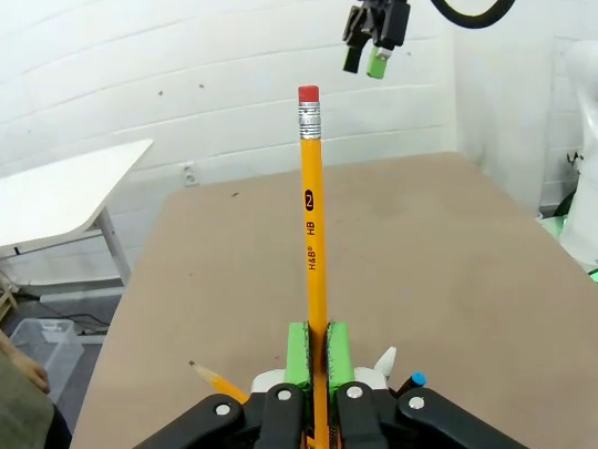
Between pixel (434,243) and pixel (488,350), the one that comes first in depth is pixel (488,350).
The camera sees pixel (405,445) at a depth of 9.3 centimetres.
Pixel (111,435) is at a depth of 30.4 centimetres.
Measured from the camera, pixel (103,272) is 203.8 centimetres away.
